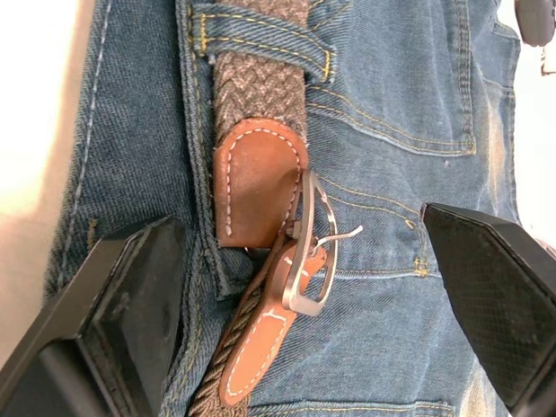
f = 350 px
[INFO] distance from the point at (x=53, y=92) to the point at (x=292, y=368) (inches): 5
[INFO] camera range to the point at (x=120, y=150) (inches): 4
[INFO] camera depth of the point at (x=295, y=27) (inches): 5
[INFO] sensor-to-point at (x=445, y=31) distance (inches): 10
